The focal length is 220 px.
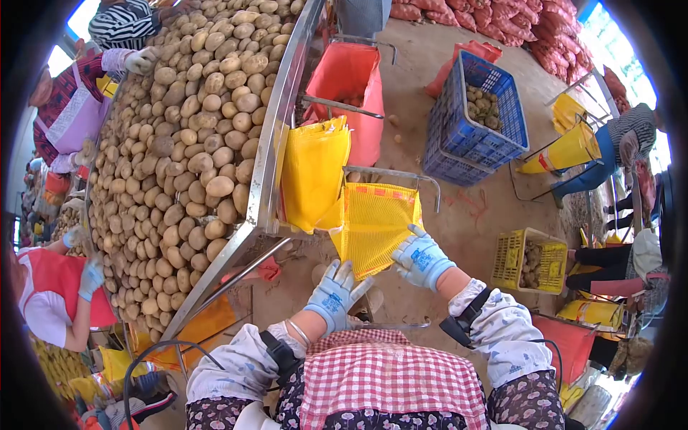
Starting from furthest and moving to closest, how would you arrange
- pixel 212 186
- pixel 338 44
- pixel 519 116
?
pixel 519 116, pixel 338 44, pixel 212 186

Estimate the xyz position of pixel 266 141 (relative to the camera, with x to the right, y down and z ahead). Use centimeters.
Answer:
(-15.0, -15.9, 40.4)

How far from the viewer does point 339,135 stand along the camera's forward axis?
25.94 inches

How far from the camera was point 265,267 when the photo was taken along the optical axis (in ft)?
3.777

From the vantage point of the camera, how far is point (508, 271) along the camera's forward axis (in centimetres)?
99.2

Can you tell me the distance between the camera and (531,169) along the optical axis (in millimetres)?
1191

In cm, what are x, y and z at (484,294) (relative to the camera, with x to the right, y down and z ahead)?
(24.5, 12.6, 30.2)

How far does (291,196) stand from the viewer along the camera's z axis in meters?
0.685

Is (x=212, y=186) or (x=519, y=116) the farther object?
(x=519, y=116)

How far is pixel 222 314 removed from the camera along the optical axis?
1.099m

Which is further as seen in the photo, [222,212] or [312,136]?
[312,136]

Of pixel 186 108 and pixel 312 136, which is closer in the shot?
pixel 186 108

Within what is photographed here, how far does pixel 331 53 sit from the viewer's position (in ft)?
2.001

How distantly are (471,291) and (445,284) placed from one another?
55mm

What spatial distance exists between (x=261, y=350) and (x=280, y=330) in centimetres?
5.1

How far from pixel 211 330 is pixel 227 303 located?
205 mm

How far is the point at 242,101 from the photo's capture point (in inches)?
15.74

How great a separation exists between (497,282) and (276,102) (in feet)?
4.658

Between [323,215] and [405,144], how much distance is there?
81.7cm

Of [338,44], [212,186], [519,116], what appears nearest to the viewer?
[212,186]

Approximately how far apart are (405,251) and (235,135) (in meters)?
0.436

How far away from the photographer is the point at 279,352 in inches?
11.71

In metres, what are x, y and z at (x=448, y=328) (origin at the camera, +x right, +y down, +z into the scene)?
(0.196, 0.194, 0.329)
